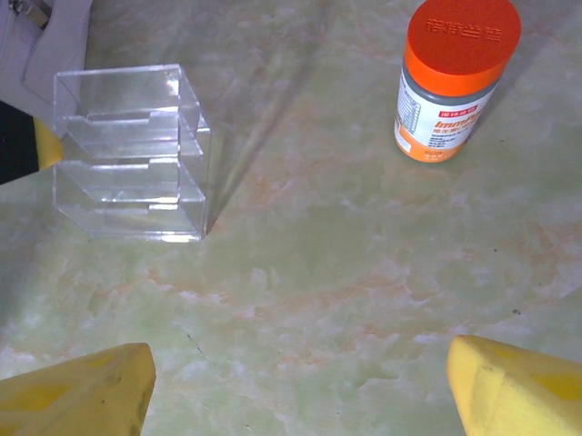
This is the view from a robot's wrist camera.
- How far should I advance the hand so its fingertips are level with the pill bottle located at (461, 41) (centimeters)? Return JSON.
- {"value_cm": 12.1}
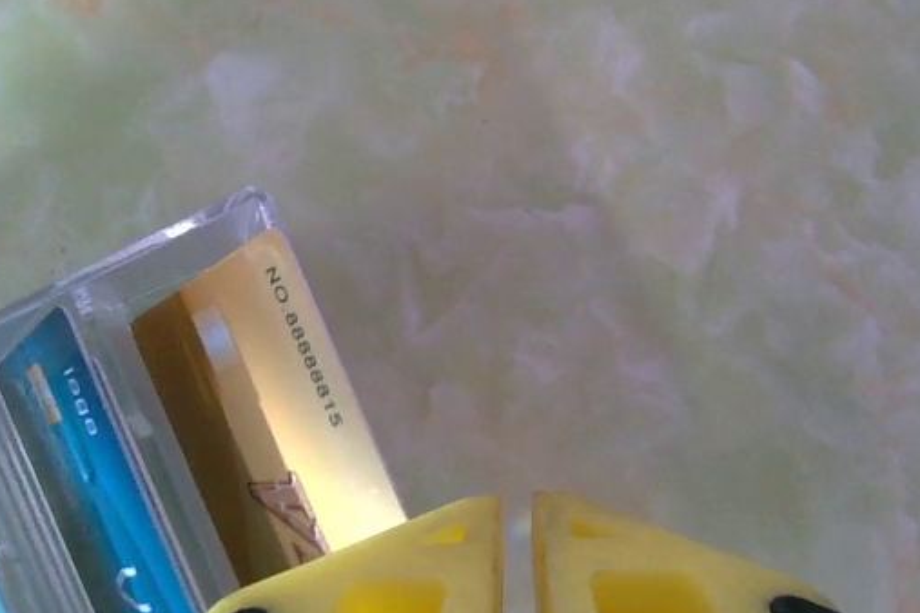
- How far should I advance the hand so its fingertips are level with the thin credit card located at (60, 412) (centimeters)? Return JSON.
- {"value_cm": 2.7}
